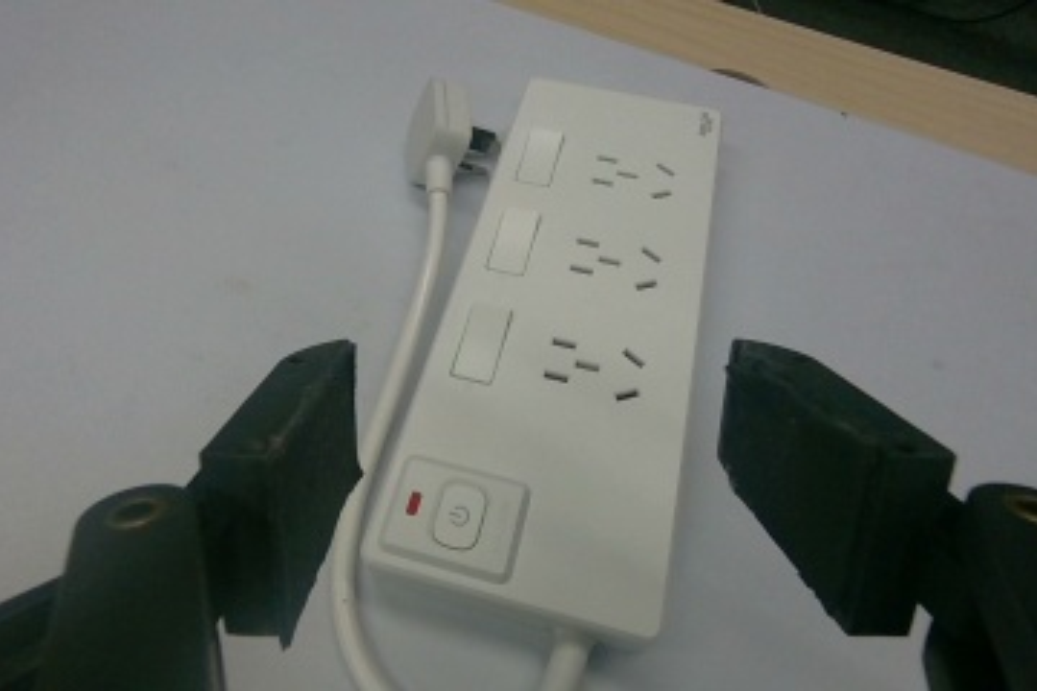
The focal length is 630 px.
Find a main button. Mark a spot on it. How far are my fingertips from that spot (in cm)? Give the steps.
Where the fingertips would meet: pixel (532, 381), depth: about 11.2 cm
Main button: pixel (450, 519), depth: about 17.9 cm
Forward = object depth - fingertip depth = 17.9 - 11.2 = 6.7 cm
Right of the fingertips: about -1.8 cm
Down from the fingertips: about 4.4 cm
Distance = sqrt(forward^2 + right^2 + down^2) = sqrt(6.7^2 + (-1.8)^2 + 4.4^2) = 8.2 cm
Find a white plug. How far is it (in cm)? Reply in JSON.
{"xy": [439, 119], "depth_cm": 25.0}
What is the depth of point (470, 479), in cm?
18.6
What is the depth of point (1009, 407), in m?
0.226
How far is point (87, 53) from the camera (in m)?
0.327
